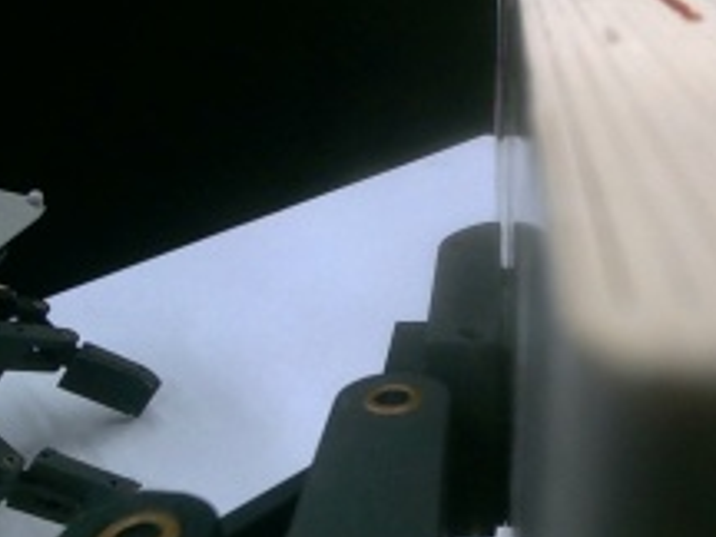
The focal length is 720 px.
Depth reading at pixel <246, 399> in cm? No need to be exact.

Approximately 38 centimeters

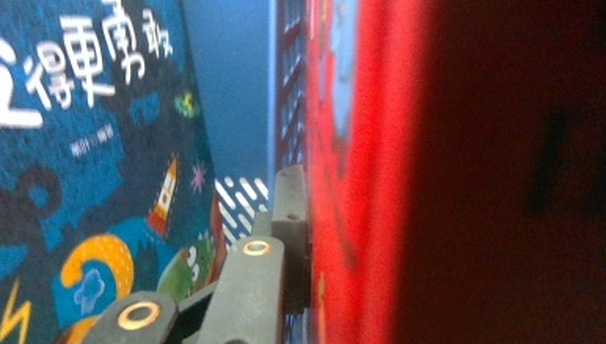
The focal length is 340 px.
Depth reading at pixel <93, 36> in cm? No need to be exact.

Approximately 12 centimeters

